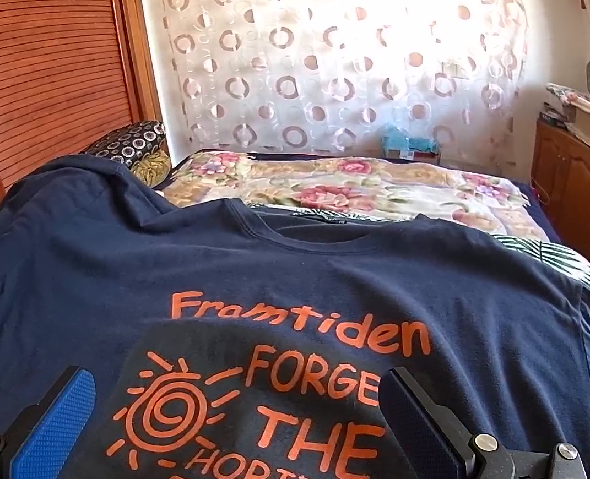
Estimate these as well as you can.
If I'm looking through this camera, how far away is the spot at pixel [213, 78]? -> 1.94 metres
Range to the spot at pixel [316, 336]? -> 0.17 metres
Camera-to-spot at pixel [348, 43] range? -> 1.68 metres
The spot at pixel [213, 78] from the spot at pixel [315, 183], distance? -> 1.20 metres
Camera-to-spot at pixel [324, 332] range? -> 0.17 metres
